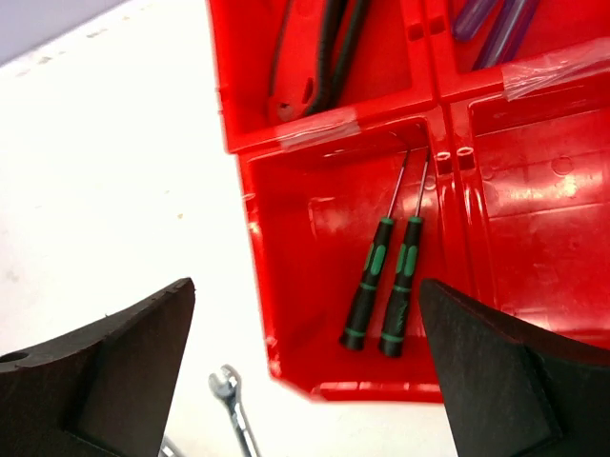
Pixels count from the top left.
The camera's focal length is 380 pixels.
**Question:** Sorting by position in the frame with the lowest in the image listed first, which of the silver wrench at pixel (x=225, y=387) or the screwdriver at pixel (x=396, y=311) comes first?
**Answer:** The silver wrench.

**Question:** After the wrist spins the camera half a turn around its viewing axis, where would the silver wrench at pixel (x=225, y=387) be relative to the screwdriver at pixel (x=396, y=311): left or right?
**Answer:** Right.

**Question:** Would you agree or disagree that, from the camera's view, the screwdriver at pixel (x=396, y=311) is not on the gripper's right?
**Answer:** Disagree.

